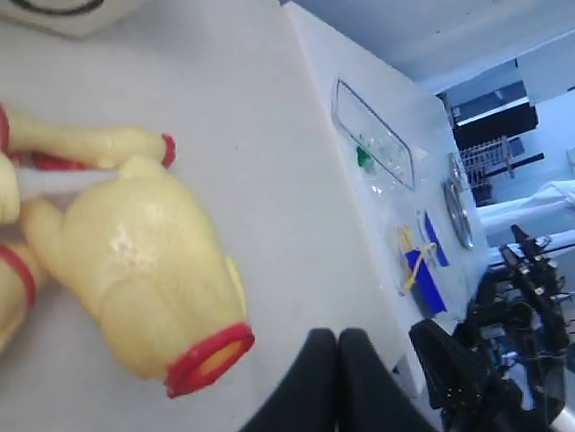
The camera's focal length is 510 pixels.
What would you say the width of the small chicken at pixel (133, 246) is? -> 76mm
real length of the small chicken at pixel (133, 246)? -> 123mm
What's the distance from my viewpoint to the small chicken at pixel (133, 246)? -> 264mm
